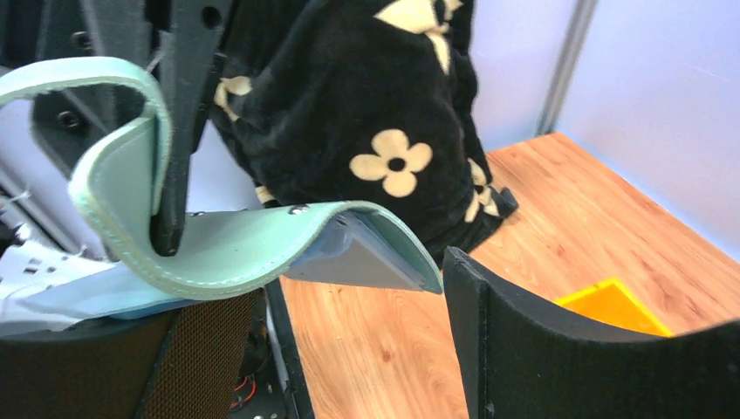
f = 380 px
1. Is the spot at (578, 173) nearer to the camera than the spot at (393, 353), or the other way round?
the spot at (393, 353)
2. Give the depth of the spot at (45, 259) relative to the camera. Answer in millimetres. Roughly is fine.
346 millimeters
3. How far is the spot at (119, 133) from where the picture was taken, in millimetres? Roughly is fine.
89 millimeters
